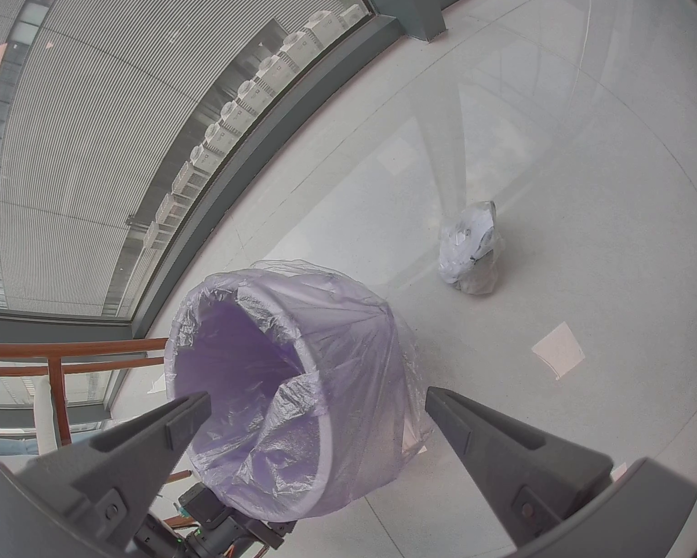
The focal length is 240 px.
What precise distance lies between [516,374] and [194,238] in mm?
768

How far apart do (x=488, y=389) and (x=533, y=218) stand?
24.2 centimetres

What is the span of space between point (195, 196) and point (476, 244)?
0.673m

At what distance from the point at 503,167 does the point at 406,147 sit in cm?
16.2

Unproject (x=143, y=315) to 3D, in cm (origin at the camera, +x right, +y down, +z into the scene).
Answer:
(-77.0, 13.9, 69.0)

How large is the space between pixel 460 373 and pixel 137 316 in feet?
3.536

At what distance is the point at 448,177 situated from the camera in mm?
339

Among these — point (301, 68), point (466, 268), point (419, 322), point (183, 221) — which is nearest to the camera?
point (466, 268)

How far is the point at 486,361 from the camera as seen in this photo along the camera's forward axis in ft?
0.967

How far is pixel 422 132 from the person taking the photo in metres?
0.362

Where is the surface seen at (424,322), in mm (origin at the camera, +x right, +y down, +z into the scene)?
(111, 63, 337)

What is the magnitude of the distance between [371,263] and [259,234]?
0.907ft

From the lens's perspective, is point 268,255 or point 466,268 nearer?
point 466,268

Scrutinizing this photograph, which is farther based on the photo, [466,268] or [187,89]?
[187,89]

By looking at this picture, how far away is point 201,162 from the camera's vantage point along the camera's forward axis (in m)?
0.493

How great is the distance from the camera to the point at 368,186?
15.63 inches

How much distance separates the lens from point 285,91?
1.500 feet

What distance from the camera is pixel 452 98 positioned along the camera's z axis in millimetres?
341

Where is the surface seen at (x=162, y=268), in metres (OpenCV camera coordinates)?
(-0.605, -0.036, 0.631)

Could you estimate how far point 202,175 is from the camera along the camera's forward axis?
52.4 centimetres

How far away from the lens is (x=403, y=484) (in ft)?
1.047

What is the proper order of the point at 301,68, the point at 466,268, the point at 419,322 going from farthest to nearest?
the point at 301,68
the point at 419,322
the point at 466,268
